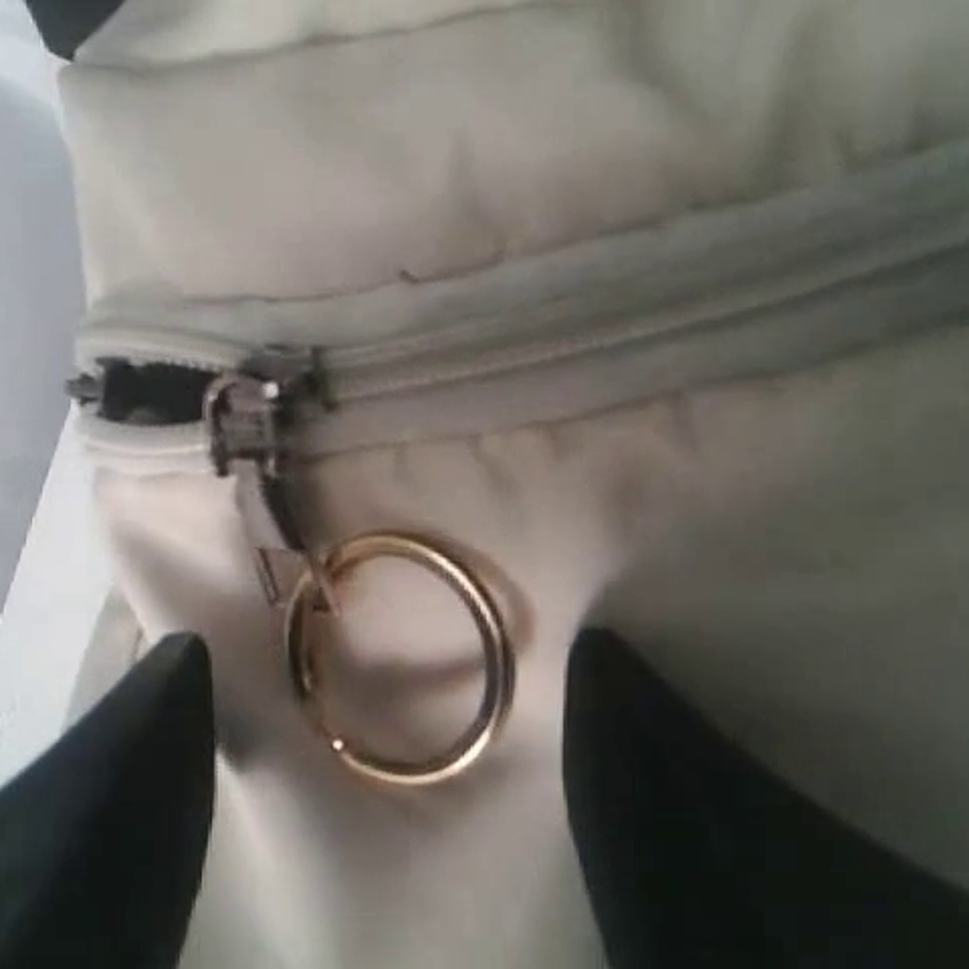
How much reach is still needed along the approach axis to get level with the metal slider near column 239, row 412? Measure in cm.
1.0
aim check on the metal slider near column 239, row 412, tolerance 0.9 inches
No.
